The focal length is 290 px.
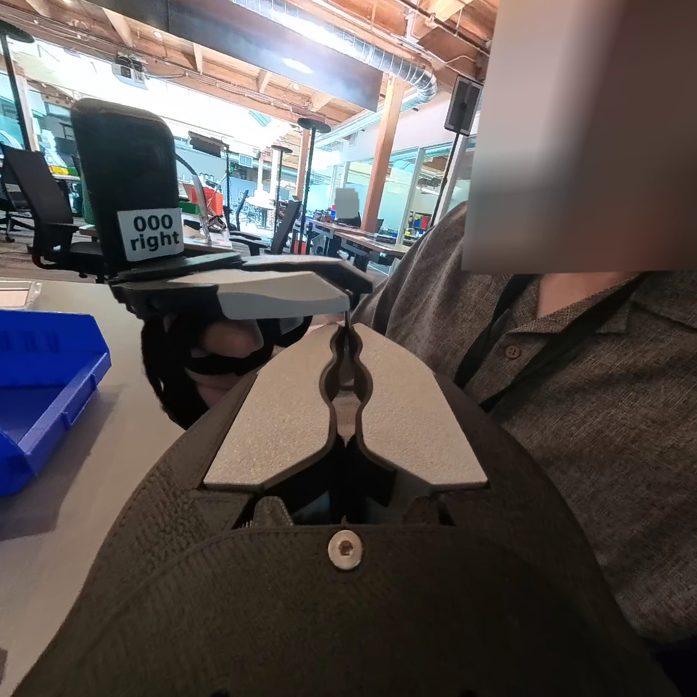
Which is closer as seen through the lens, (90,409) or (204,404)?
(204,404)

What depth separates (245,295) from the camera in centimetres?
12.3

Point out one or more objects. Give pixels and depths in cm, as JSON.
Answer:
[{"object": "counter", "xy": [75, 528], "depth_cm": 24.9}, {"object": "blue bin", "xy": [45, 376], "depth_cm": 39.1}]

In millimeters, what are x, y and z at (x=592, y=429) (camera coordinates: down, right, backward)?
(55, 167, -200)

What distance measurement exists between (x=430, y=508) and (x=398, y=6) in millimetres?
5069

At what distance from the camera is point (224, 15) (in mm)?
3098

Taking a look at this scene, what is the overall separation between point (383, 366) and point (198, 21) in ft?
15.89

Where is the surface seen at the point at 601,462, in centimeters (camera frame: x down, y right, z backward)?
(7.5, 16.7, -19.4)

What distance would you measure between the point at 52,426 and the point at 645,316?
1.658 ft

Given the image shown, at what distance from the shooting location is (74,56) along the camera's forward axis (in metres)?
4.73

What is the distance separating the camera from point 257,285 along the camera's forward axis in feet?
0.40

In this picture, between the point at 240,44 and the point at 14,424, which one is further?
the point at 240,44

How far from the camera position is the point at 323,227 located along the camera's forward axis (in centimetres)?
362.6

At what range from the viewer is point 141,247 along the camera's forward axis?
7.15 inches

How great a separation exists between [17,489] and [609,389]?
48.7 cm

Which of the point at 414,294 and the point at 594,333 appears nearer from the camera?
the point at 594,333

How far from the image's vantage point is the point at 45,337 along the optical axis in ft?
1.24

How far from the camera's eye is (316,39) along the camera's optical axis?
309.4 centimetres
